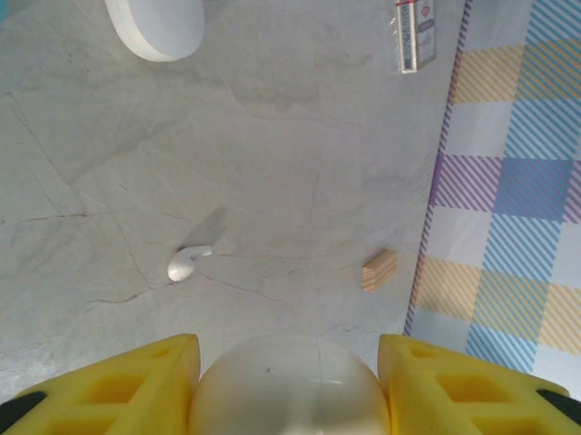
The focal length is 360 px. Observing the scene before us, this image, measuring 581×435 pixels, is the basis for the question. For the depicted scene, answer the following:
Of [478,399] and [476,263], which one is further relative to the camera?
[476,263]

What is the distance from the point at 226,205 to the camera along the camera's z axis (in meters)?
0.238

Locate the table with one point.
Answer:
(300, 154)

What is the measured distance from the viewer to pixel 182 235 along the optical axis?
0.215m

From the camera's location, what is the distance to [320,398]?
0.238 feet

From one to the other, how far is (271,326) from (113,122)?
0.647ft

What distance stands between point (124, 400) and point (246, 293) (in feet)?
0.651

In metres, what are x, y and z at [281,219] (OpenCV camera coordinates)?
(-0.003, 0.001, 0.284)

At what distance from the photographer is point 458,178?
0.588 metres

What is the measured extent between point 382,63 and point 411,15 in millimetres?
61

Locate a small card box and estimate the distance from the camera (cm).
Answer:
[415, 33], 37.7 cm

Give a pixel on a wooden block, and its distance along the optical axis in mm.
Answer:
(379,269), 405 mm

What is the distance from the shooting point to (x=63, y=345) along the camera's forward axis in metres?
0.173

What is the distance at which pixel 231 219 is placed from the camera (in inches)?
9.58

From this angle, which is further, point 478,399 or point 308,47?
point 308,47

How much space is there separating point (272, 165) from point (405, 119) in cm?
23.9

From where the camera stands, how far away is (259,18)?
23.4cm

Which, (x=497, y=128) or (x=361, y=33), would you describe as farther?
(x=497, y=128)

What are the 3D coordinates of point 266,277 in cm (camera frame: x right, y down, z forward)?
(-1.5, 4.7, 28.1)

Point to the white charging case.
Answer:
[162,25]

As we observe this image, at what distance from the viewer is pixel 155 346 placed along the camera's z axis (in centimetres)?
8.1
